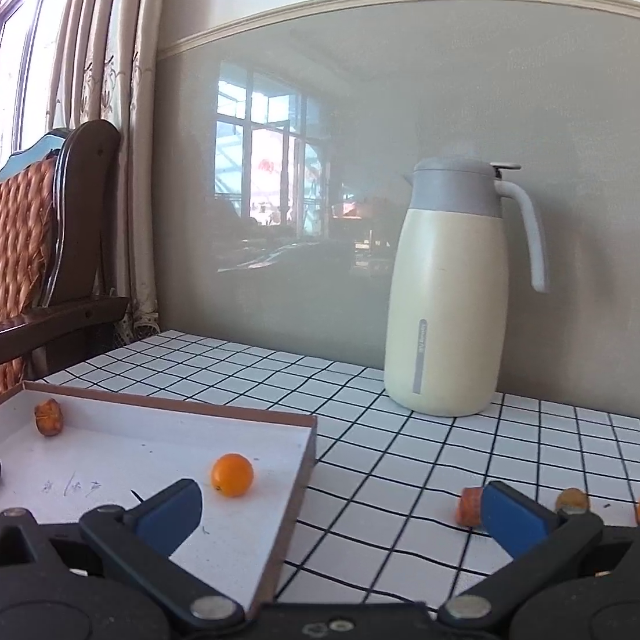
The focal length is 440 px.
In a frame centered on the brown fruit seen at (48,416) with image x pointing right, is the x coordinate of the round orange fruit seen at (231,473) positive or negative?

positive

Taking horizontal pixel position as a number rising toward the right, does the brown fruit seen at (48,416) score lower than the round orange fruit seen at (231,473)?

yes

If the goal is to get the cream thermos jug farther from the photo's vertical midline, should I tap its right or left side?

left

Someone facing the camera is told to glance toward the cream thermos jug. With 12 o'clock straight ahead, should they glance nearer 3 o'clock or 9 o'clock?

9 o'clock

